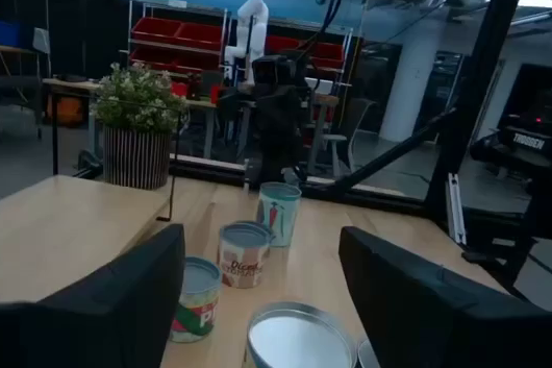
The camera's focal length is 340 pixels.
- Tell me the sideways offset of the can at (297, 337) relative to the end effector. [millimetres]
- 28 mm right, approximately.
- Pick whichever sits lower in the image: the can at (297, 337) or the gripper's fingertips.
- In the image, the can at (297, 337) appears lower than the gripper's fingertips.
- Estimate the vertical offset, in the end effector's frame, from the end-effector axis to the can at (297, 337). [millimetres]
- Go 113 mm down.
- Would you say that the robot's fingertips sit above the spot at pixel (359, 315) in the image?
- Yes.
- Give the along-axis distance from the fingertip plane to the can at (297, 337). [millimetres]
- About 76 mm along the axis.
